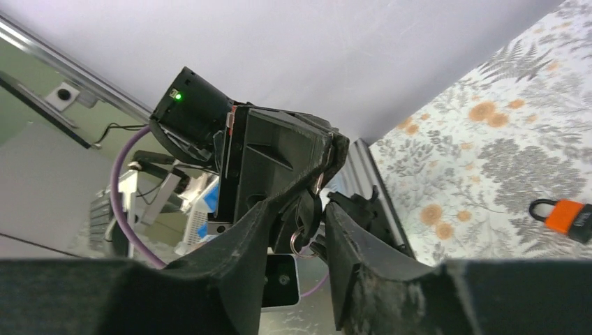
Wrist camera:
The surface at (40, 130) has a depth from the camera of 198.9 centimetres.
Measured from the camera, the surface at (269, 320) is 66.8 centimetres away.
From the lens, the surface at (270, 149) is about 18.6 centimetres away.
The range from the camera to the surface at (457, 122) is 58.6 centimetres.
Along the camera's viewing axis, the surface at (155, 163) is 130.0 centimetres out.
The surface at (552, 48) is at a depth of 52.1 centimetres.
